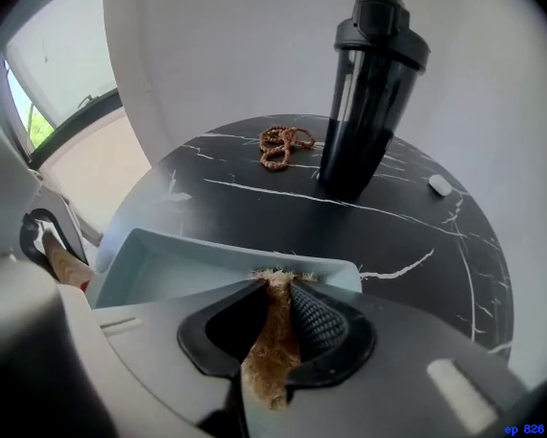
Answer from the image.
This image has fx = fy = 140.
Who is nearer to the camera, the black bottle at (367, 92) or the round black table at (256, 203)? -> The black bottle at (367, 92) and the round black table at (256, 203) differ in depth, and the closer of them is the black bottle.
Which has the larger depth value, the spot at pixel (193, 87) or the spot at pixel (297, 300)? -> Of the spot at pixel (193, 87) and the spot at pixel (297, 300), the one sitting further away is the spot at pixel (193, 87).
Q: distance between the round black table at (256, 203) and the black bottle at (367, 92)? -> The straight-line distance between the round black table at (256, 203) and the black bottle at (367, 92) is 16.9cm.
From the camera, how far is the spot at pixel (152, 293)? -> The distance between the lens and the spot at pixel (152, 293) is 11.0cm.
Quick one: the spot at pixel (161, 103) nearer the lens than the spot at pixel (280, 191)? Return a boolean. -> False
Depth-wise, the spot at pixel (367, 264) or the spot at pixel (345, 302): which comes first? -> Out of the spot at pixel (367, 264) and the spot at pixel (345, 302), closest to the camera is the spot at pixel (345, 302).
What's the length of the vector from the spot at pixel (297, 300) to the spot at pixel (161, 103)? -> The estimated distance from the spot at pixel (161, 103) to the spot at pixel (297, 300) is 70.1cm.
